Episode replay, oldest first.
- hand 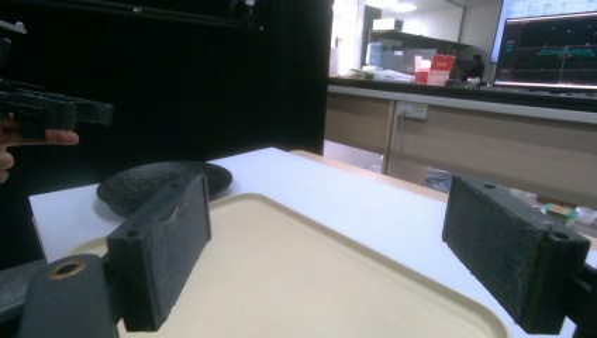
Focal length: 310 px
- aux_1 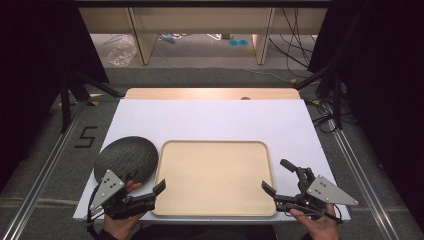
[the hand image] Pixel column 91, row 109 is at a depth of 33.0 cm.
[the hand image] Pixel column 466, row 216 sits 8.4 cm from the camera.
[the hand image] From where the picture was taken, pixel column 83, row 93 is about 70.4 cm away.
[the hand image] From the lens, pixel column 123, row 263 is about 6.1 cm away.
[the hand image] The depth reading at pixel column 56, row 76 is 66.3 cm.
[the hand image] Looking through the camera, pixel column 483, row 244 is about 7.7 cm away.
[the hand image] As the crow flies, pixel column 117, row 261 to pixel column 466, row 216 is 8.6 cm.
